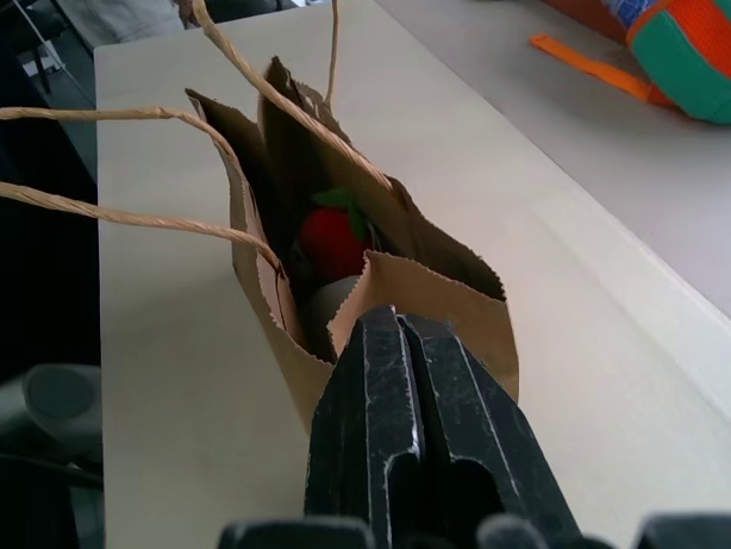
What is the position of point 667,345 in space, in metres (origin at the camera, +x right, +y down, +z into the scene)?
(0.175, 0.042, 0.273)

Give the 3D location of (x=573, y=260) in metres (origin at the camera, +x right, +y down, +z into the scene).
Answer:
(0.140, -0.010, 0.318)

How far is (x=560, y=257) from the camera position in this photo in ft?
1.050

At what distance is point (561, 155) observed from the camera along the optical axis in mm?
392

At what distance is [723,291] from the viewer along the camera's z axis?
0.294 m

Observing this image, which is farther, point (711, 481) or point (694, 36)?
point (694, 36)

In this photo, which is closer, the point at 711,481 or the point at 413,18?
the point at 711,481

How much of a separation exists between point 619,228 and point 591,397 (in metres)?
0.140

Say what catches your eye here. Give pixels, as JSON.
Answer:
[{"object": "red pepper", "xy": [332, 241]}]

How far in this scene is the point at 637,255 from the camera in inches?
12.46

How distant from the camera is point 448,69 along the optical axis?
0.502m

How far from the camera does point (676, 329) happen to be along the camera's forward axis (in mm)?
279

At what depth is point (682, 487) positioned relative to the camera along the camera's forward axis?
0.224 meters

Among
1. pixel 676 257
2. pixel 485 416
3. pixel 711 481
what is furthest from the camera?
pixel 676 257

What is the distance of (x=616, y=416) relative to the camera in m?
0.247

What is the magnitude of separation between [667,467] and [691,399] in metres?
0.043

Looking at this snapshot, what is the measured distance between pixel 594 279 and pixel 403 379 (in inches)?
11.02

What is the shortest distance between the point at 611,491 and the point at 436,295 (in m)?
0.167
